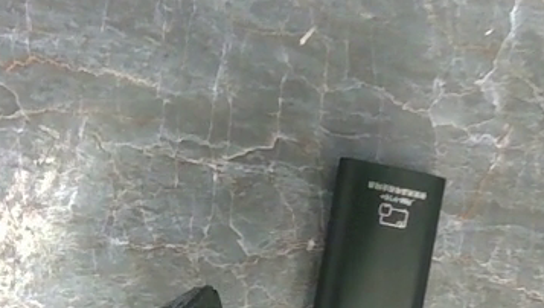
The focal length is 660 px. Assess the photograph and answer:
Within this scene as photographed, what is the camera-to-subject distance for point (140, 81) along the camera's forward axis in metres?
0.227

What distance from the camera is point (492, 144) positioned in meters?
0.246

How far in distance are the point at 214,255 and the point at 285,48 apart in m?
0.074

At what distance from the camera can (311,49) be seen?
0.236m

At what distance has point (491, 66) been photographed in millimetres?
247

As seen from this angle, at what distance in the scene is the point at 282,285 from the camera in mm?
231

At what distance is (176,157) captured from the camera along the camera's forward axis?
0.228m

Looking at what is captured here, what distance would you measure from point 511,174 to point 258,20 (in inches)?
4.34

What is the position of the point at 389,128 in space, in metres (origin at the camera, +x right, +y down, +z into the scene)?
(0.043, -0.009, 0.240)

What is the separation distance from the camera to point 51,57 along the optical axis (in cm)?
22.4

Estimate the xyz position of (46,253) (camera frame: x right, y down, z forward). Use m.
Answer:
(-0.068, 0.031, 0.221)

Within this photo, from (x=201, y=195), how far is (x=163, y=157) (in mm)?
17

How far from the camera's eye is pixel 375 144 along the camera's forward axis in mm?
238

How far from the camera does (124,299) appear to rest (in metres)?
0.223

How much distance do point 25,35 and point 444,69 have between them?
0.451ft

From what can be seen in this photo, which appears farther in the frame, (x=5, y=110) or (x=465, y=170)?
(x=465, y=170)

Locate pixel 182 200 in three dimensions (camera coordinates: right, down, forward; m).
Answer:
(-0.028, 0.016, 0.227)

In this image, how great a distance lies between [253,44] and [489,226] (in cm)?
11.0

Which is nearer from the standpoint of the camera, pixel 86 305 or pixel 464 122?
pixel 86 305

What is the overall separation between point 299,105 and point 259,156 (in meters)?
0.022
